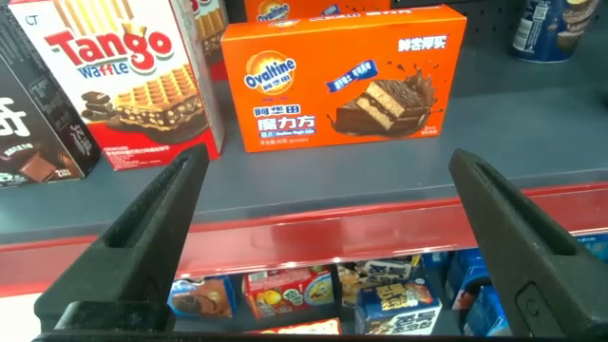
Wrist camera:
Measured from the camera, the farther of the spot at (518, 28) and the spot at (365, 92) is the spot at (518, 28).
The camera sees the spot at (114, 67) at a depth of 20.9 cm.
Along the camera's viewing axis, the spot at (176, 82) is 22.4 cm out.
distance from the spot at (114, 67) to the spot at (157, 166) is roughly 8.7 cm
Measured point to point, the spot at (176, 82) and the spot at (365, 92) are 14.2 cm apart.
Straight-line distance, the spot at (561, 162) to the spot at (518, 28): 22.7 cm.
By my estimate, the spot at (290, 242) is 22.1 cm from the camera.
